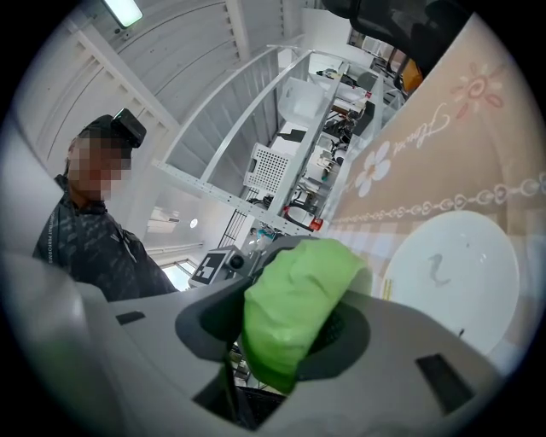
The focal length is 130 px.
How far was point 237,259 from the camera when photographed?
166mm

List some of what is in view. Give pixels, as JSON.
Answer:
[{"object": "white plate", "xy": [457, 281]}, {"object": "green cabbage-like vegetable", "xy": [293, 306]}]

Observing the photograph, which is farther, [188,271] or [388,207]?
[188,271]

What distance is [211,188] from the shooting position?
2.069 feet

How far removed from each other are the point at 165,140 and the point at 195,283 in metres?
2.107

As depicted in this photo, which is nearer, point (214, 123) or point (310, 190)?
point (214, 123)

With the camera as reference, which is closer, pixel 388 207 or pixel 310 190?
pixel 388 207

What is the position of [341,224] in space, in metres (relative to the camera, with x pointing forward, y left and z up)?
(0.396, -0.221, -0.024)

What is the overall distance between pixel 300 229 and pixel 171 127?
80.08 inches

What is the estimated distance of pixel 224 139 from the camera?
666 millimetres

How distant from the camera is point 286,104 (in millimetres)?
652

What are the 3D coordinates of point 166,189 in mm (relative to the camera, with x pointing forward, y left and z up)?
(3793, 3829, 984)

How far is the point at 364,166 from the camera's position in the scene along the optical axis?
0.371m

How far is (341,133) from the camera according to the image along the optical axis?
160.2 cm

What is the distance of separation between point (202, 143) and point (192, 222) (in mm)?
6059

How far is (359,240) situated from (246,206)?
0.480m

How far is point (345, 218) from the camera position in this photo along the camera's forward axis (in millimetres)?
383

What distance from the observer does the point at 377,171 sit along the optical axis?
0.916ft
